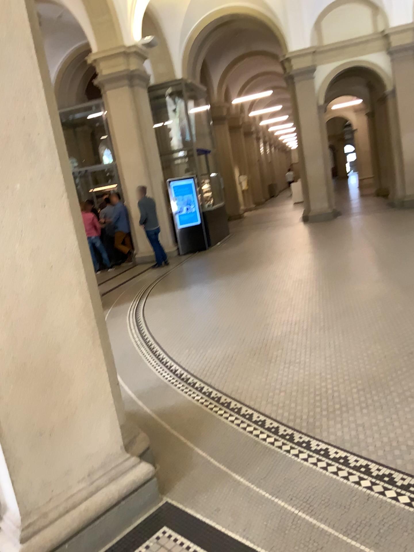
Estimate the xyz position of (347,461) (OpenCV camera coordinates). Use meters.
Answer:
(0.70, 0.94, 2.31)

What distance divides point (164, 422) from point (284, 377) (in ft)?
3.14

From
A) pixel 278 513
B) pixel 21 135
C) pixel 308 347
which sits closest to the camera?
pixel 21 135

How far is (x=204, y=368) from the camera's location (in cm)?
383

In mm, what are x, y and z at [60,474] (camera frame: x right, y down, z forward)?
(-641, 870, 2002)

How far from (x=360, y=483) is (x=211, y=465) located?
768mm

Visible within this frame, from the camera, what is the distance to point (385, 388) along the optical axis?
297 centimetres

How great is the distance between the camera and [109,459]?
219 centimetres

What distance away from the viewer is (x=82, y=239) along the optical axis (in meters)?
2.13

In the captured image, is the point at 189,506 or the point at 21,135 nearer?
the point at 21,135

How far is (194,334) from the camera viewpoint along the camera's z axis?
4.75 metres

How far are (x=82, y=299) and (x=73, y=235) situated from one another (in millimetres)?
294

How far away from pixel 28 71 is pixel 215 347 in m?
2.95

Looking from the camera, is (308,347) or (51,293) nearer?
(51,293)

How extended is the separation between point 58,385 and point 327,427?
1539mm

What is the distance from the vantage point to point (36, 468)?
1925 millimetres

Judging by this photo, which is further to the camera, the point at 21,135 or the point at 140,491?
the point at 140,491

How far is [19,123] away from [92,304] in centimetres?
84

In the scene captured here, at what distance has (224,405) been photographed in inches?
123

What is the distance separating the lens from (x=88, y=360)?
2.10 metres

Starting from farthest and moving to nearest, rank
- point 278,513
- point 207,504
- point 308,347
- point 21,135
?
point 308,347 → point 207,504 → point 278,513 → point 21,135

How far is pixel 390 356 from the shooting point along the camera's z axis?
345cm

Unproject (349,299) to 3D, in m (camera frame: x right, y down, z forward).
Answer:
(1.51, 0.27, 4.91)
